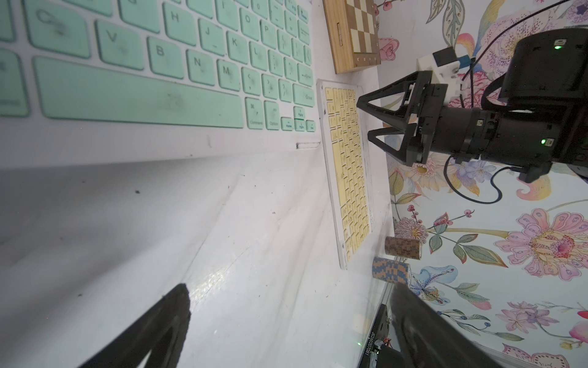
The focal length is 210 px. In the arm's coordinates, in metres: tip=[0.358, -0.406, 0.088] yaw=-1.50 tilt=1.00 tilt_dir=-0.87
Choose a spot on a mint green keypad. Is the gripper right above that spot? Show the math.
Mint green keypad: at (142, 79)
Where the gripper would land: (207, 262)
Offset right in the image ≈ -0.049 m
Offset up in the image ≈ 0.090 m
Image right, in the arm's axes = (cos(yaw), sin(yaw)) = (cos(-1.50), sin(-1.50)) = (0.071, -0.997)
Image up, in the arm's axes = (-sin(yaw), cos(yaw)) = (0.997, 0.071)
Move = offset right × image right + offset up × image up = -0.049 × (0.071, -0.997) + 0.090 × (0.997, 0.071) = (0.086, 0.055) m
Goal = tip + move = (0.358, -0.406) + (0.086, 0.055) = (0.444, -0.351) m
Distance to move = √(0.086² + 0.055²) = 0.102 m
Lined up (within 0.02 m)? 0.102 ≥ 0.02, so no
